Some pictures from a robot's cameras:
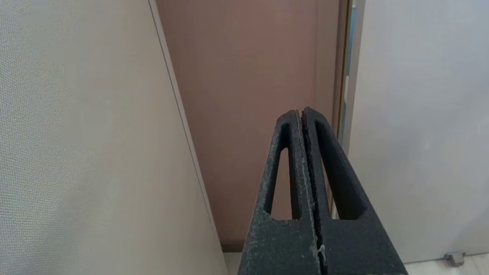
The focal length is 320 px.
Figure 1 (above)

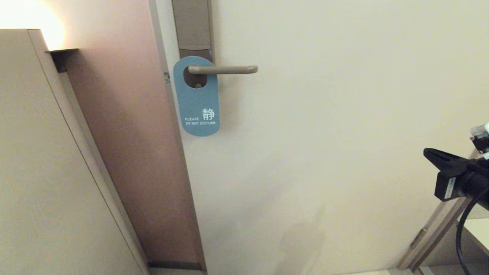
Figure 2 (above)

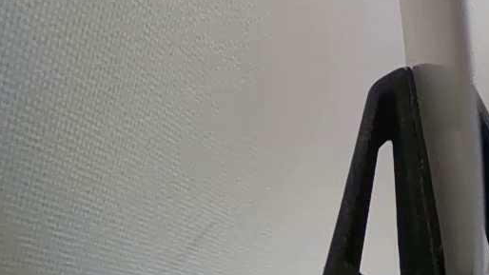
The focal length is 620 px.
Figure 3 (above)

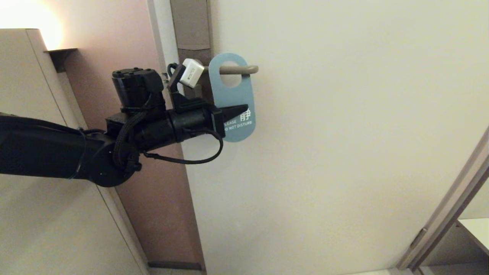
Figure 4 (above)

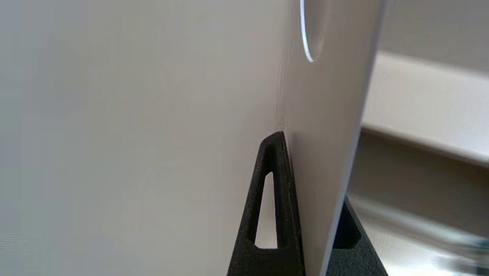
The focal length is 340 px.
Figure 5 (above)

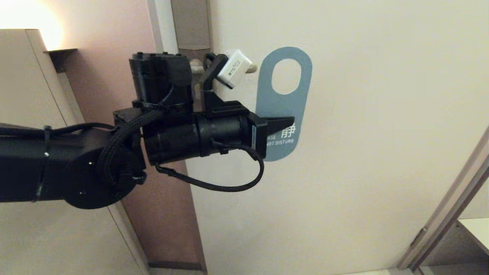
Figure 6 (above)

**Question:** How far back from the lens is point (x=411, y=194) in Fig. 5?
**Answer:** Approximately 46.2 in.

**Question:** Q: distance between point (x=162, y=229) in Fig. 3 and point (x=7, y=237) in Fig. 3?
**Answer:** They're about 2.9 in apart.

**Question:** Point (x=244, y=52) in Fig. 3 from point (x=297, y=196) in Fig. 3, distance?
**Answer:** Close to 4.6 in.

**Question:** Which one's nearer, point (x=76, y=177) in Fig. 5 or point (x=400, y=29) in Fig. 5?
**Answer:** Point (x=76, y=177) in Fig. 5 sits closer.

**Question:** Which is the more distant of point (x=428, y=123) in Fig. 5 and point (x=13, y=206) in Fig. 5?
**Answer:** Point (x=428, y=123) in Fig. 5 is farther.

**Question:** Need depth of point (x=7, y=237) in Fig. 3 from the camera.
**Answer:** About 8.7 in from the camera.

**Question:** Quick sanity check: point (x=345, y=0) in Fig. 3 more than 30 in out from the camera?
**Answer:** No

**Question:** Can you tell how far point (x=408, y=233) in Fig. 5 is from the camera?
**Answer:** The depth is 42.1 in.

